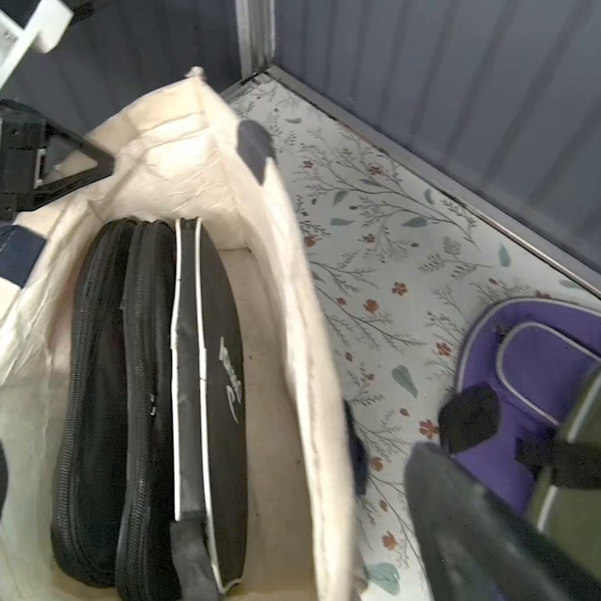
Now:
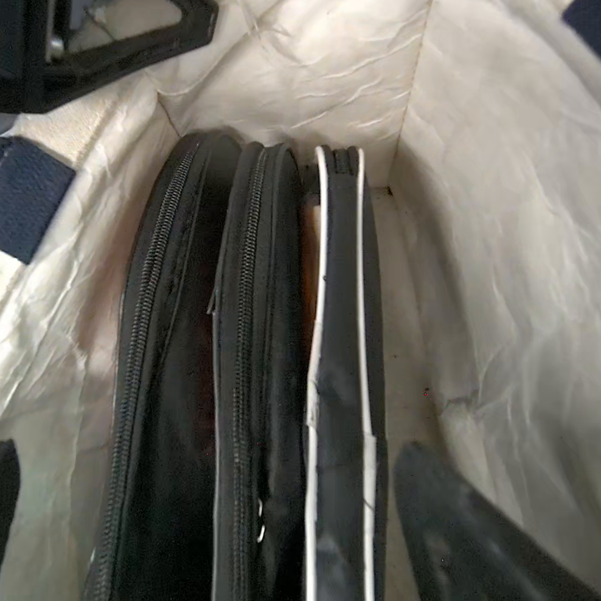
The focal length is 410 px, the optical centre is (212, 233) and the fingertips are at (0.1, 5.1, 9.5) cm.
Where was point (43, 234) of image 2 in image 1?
[30, 272]
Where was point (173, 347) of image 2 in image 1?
[103, 331]
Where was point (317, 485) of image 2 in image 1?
[177, 374]
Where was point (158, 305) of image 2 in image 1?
[94, 310]
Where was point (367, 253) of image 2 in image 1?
[203, 265]
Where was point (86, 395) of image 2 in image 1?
[52, 383]
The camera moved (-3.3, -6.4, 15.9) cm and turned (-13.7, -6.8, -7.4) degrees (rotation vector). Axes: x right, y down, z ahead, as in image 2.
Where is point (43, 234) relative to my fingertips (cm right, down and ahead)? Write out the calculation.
In image 1: (30, 272)
Lens distortion: small, but non-square pixels can throw off triangulation
Estimated depth ~ 15.6 cm
Right of the camera = (x - centre x) * depth / focal length = (43 - 212) * 15.6 / 410 = -6.4 cm
Down from the camera = (y - centre y) * depth / focal length = (234 - 233) * 15.6 / 410 = 0.0 cm
Offset = (right, down, depth) - fingertips = (-6.4, 0.0, 15.6) - (0.1, 5.1, 9.5) = (-6.5, -5.1, 6.1) cm
Is that point where the fingertips would close? no
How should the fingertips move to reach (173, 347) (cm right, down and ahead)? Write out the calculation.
In image 1: (103, 331)
Lens distortion: small
With the camera's turn undone = (103, 331) rotated by (13.7, 6.8, 7.4) degrees = (151, 219)
Shift in y = 219 - 347 = -128 px
Pixels from centre = 219 - 233 = -14 px
Depth = (focal length * move down - pixels from centre * move ahead) / shift = (410 * (-6.4) - (-14) * 15.9) / (-128) = (-2624 - (-222.6)) / (-128) = -2401.4 / (-128) = 18.8 cm
Right of the camera ~ -1.8 cm
Down from the camera ~ 4.9 cm
Offset = (right, down, depth) - fingertips = (-1.8, 4.9, 18.8) - (0.1, 5.1, 9.5) = (-1.9, -0.2, 9.3) cm
Is that point where the fingertips would close? no
